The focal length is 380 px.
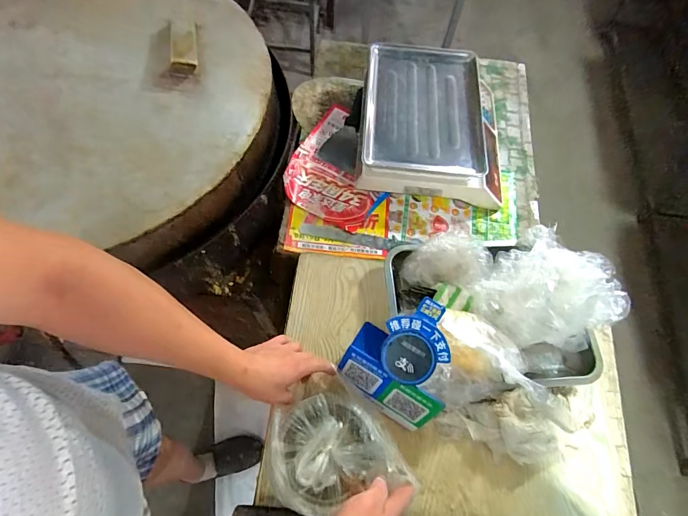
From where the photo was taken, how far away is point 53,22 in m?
0.64

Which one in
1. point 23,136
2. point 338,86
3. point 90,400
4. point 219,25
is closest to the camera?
point 90,400

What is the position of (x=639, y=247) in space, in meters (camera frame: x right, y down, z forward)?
(1.288, -0.045, 1.649)

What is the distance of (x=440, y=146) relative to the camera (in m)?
0.79

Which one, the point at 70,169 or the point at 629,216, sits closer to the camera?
the point at 70,169

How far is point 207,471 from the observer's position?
1.21 meters

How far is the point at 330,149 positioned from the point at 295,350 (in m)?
0.48

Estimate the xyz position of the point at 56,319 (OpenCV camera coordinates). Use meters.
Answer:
(-0.264, 0.056, 0.347)

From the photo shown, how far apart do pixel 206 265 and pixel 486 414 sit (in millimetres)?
585

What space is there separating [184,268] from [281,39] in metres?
2.01

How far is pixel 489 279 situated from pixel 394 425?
0.970ft

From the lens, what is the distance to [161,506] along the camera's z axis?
1.18m

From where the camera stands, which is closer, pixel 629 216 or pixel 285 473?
pixel 285 473

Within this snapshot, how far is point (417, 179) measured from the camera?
0.76 metres

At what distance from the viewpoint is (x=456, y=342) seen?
0.58 meters

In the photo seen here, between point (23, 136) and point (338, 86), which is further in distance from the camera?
point (338, 86)

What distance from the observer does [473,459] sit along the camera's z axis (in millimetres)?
615

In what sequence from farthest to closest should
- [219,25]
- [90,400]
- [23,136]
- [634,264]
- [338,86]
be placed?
[634,264] → [338,86] → [219,25] → [23,136] → [90,400]

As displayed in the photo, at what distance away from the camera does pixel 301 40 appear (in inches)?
87.40

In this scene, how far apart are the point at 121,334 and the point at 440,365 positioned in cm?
40.4

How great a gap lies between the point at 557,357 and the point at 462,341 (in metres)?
0.24

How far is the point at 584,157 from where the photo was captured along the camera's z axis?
6.727ft

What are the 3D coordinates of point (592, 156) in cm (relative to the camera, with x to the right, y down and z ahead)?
(134.4, -54.7, 204.9)
